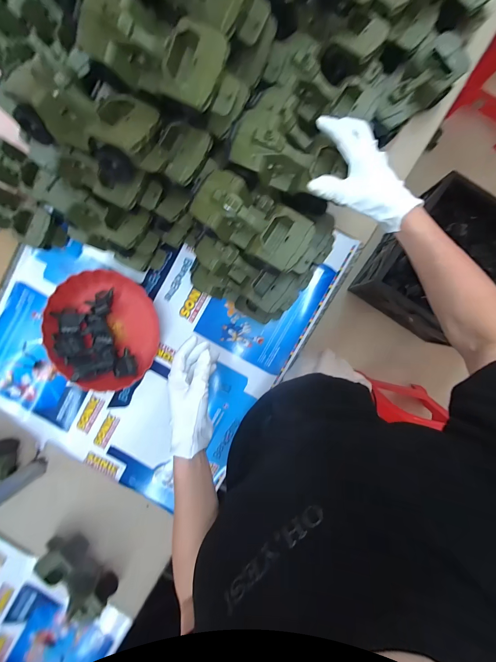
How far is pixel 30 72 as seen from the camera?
332 millimetres

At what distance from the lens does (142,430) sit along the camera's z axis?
63.0 centimetres

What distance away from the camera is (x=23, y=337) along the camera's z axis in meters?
0.64

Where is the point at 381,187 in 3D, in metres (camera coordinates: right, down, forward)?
(0.167, -0.180, 0.357)

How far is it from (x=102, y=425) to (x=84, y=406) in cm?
5.6

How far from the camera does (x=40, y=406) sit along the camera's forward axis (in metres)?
0.65

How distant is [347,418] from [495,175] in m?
1.46

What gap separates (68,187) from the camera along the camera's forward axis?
46.9 centimetres

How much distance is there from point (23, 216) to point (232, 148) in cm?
44.6

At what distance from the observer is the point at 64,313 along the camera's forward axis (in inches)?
23.32

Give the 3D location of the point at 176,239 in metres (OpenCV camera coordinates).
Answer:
(-0.134, -0.171, 0.531)

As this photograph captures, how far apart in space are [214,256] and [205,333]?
19.6 centimetres

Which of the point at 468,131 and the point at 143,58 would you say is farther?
the point at 468,131

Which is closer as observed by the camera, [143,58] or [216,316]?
[143,58]

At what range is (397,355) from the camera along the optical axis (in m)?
1.30

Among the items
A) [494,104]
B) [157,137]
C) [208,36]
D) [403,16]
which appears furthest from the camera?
[494,104]

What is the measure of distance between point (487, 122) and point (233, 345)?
132.6 cm

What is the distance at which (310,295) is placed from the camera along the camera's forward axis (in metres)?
0.59

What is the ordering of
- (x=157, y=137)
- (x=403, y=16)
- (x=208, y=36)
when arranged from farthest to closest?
(x=403, y=16) > (x=157, y=137) > (x=208, y=36)

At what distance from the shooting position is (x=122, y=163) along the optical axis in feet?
1.20

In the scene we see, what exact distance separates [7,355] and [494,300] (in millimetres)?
885

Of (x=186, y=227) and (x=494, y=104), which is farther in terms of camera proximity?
(x=494, y=104)

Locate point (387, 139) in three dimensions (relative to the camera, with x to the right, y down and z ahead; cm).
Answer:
(26.1, -35.9, 53.2)
